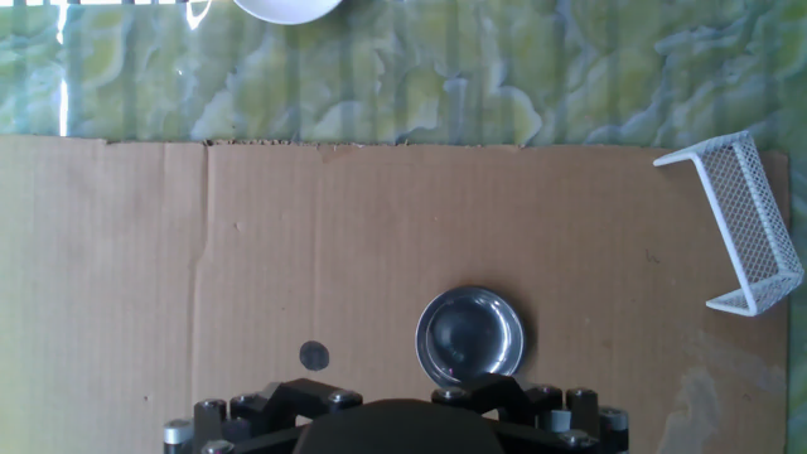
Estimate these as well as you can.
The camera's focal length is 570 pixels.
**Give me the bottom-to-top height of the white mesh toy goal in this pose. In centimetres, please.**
~6.3 centimeters.

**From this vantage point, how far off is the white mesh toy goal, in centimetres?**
~36.8 centimeters.

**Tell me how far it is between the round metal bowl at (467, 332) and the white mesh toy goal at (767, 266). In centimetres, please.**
~19.9 centimeters.

